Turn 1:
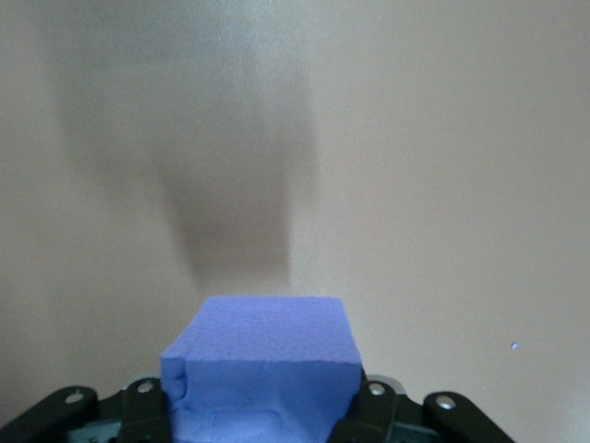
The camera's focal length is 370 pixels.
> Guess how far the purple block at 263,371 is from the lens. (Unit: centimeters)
about 10.6 centimetres
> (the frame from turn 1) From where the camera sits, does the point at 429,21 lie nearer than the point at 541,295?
yes
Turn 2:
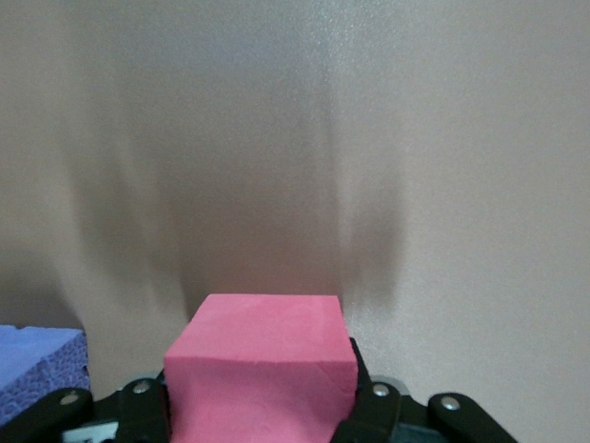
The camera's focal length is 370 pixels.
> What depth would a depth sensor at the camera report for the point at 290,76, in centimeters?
about 15.3 centimetres
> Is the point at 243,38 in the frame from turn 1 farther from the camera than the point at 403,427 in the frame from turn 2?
yes
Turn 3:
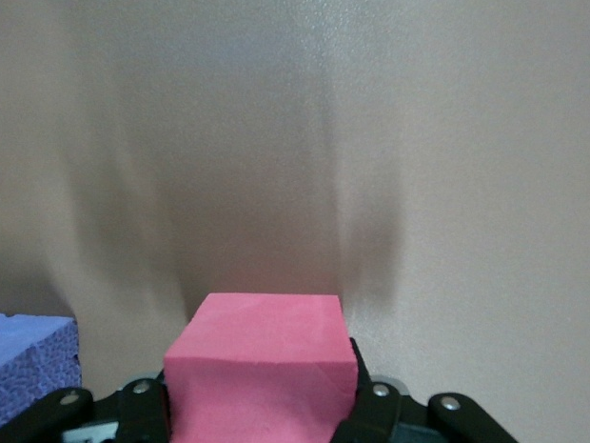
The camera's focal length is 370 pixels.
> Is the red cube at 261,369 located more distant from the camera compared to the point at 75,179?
no
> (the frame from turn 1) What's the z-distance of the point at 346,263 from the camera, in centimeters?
about 25.1 centimetres
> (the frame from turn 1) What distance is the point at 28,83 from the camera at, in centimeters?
about 21.0 centimetres
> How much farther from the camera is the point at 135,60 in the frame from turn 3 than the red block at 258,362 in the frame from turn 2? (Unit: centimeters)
4.2 centimetres
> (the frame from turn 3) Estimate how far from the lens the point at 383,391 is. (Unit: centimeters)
about 11.3 centimetres
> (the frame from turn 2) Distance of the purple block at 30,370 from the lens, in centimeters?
about 14.1 centimetres
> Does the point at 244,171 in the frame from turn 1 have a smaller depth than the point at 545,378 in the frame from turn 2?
no
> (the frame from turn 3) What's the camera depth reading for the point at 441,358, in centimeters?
about 17.1 centimetres
